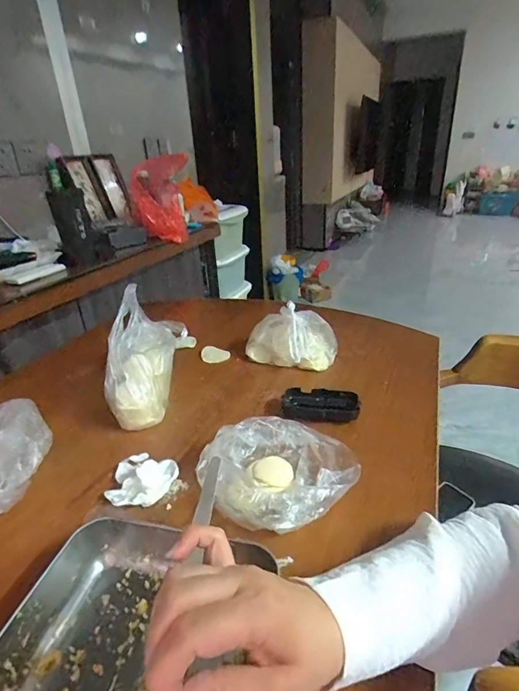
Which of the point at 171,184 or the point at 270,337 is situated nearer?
the point at 270,337

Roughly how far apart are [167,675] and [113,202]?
154.7cm

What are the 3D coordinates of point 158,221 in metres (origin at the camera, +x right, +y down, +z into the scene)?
(-0.321, -0.396, 1.250)

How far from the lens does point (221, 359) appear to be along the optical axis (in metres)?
0.747

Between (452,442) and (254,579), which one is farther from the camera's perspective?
(452,442)

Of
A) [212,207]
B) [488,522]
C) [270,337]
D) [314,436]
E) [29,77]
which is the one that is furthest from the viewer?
[212,207]

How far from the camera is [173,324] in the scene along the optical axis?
700mm

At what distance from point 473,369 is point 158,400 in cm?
76.3

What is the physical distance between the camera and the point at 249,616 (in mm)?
211

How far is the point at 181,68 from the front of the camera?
73.75 inches

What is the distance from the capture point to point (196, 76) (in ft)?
6.054

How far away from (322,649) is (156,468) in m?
0.287

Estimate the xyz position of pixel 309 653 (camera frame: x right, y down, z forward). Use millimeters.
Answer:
(29, 179, 228)

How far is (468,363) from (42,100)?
1.431 metres

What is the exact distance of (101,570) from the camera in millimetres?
369

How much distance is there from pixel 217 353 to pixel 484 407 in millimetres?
1591

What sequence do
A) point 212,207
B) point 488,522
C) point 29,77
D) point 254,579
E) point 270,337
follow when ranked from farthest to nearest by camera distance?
point 212,207
point 29,77
point 270,337
point 488,522
point 254,579

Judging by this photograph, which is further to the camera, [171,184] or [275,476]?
[171,184]

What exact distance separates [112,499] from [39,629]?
13.7 centimetres

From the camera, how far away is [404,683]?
0.291m

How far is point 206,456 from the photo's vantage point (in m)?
0.456

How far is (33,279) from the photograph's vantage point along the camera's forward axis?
92.1cm

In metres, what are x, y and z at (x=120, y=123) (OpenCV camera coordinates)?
(-0.612, -0.979, 1.731)
